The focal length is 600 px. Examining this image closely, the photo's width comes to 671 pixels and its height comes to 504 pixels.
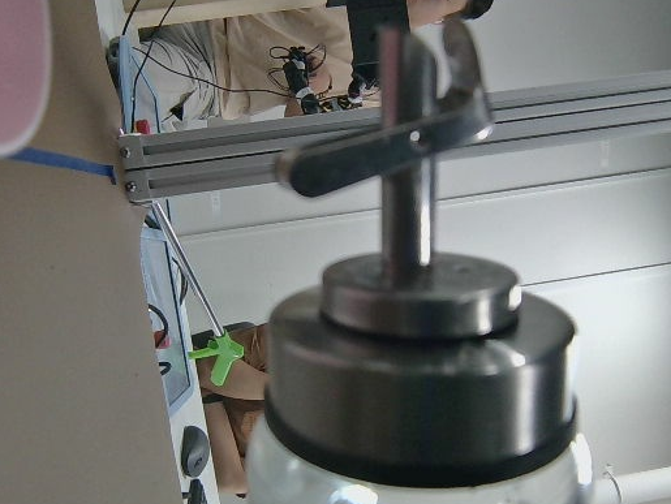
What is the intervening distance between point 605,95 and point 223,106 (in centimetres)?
123.1

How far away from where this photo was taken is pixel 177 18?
1.227 m

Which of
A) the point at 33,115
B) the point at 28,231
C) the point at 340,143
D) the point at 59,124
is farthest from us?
the point at 59,124

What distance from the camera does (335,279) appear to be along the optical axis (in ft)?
0.711

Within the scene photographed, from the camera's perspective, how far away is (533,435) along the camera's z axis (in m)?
0.191

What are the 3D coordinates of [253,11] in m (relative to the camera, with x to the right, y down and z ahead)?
(-0.166, -0.488, 1.242)

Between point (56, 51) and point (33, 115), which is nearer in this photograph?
point (33, 115)

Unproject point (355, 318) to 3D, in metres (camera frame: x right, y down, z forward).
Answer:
(0.007, 0.022, 0.201)

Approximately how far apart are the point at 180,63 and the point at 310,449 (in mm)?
1447

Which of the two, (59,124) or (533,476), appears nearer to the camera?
(533,476)

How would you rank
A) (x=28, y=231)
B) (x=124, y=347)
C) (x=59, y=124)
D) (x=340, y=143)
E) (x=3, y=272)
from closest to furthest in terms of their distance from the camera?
(x=340, y=143) → (x=3, y=272) → (x=28, y=231) → (x=59, y=124) → (x=124, y=347)

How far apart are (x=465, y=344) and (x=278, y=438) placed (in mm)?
73

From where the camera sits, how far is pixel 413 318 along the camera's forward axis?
0.626 feet

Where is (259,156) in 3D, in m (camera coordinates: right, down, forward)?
(-0.073, -0.092, 0.588)

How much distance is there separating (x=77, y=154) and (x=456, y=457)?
40.9cm

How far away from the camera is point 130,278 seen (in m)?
0.571

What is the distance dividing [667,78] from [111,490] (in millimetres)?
641

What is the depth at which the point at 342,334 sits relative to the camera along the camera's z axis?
0.664 ft

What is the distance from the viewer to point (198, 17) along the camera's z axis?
48.72 inches

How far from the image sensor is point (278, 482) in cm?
20.3

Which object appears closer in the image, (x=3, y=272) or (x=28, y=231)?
(x=3, y=272)

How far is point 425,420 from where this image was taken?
0.574 ft

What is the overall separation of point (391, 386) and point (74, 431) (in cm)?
29.7
